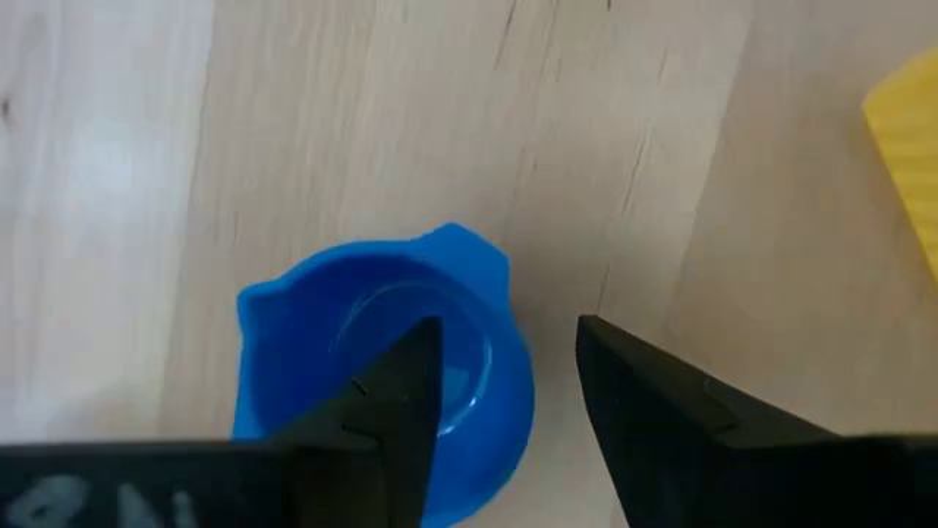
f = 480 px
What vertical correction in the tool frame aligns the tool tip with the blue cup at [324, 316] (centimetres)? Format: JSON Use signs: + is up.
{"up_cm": 0.2}
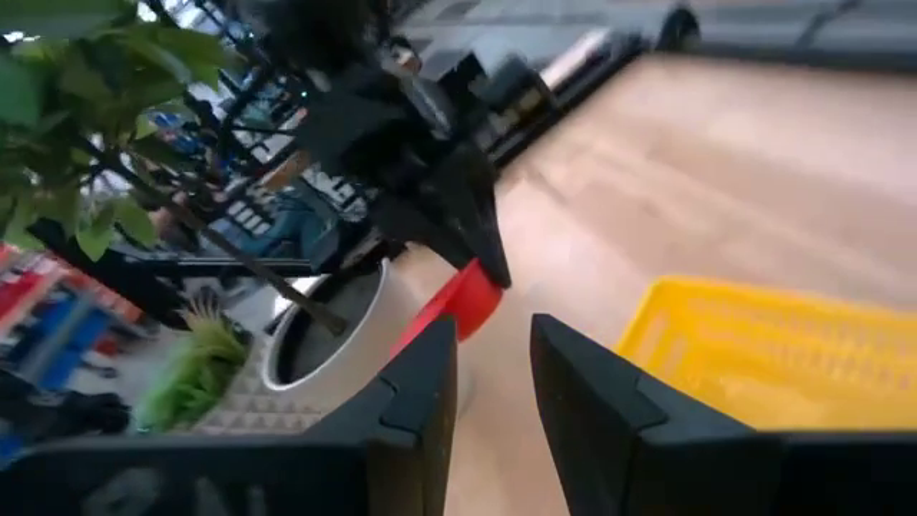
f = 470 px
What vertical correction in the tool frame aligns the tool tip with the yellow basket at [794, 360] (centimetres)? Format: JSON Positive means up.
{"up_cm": -9.0}
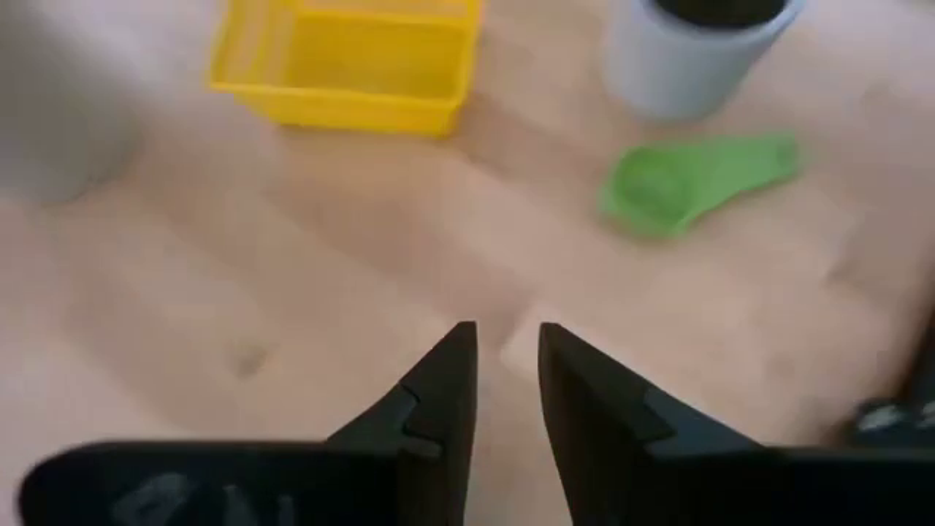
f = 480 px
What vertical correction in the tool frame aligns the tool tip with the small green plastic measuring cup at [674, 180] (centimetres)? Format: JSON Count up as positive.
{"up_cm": 0.2}
